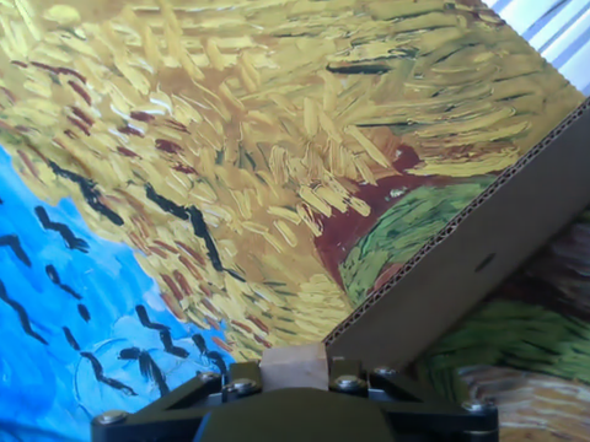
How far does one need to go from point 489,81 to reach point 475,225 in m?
0.268

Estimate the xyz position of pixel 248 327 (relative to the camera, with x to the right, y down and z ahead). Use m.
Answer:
(-0.047, 0.109, 0.573)

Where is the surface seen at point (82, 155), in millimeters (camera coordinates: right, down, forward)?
(-216, -67, 570)

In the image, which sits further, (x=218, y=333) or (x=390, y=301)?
(x=218, y=333)

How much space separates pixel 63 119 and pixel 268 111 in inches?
8.21

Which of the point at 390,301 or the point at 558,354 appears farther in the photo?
the point at 558,354

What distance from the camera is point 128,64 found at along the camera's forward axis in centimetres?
56.2

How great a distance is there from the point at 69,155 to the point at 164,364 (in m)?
0.235

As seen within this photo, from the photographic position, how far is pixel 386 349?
1.391ft

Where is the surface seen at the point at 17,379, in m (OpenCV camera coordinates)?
(-0.290, 0.167, 0.591)

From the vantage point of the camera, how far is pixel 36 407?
592 mm

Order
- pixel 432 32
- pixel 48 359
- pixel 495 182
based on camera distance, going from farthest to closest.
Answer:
pixel 48 359 → pixel 432 32 → pixel 495 182

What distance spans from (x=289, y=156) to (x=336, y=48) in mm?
116

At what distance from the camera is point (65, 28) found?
56.3 centimetres

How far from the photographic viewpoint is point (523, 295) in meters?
0.549

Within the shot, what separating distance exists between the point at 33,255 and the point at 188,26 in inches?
11.18

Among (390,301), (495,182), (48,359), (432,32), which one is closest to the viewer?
(495,182)

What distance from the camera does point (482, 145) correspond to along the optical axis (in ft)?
1.790

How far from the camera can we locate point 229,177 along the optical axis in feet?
1.849

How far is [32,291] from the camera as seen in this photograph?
1.916 feet

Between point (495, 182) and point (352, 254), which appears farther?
point (352, 254)

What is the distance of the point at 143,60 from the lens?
22.08 inches

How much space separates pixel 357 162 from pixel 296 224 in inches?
3.41
